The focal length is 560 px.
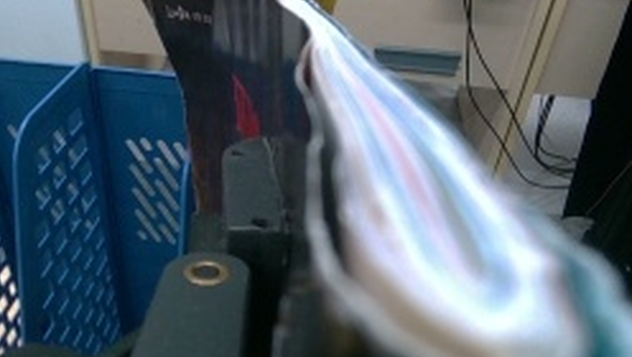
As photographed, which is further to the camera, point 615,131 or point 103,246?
point 615,131

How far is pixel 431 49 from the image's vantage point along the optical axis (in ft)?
4.61

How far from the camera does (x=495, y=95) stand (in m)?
1.51

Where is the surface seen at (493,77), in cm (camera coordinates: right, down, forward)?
(43.3, -25.2, 144.5)

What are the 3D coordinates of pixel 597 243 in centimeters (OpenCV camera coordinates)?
(62.1, 14.3, 135.7)

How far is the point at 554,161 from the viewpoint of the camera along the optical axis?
1.75 m

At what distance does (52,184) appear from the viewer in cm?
27.6

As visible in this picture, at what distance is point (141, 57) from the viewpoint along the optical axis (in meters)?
1.81

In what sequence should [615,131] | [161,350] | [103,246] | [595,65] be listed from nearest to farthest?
[161,350], [103,246], [615,131], [595,65]

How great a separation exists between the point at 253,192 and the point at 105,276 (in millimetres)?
315

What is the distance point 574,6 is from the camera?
1.33 meters

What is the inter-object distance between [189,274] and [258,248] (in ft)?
0.05

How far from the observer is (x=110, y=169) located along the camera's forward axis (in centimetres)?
34.3

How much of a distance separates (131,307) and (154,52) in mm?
1204

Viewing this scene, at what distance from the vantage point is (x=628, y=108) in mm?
1203

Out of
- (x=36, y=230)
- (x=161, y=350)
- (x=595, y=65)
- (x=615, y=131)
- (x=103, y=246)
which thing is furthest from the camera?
(x=595, y=65)

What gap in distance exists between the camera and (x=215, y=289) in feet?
0.22

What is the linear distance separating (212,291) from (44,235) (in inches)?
9.77

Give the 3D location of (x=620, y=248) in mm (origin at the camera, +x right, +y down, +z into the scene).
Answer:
(652, 149, 1323)

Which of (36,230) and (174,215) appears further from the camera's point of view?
(174,215)

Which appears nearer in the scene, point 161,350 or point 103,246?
point 161,350

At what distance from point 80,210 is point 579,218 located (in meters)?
1.44

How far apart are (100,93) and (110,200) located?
0.260ft
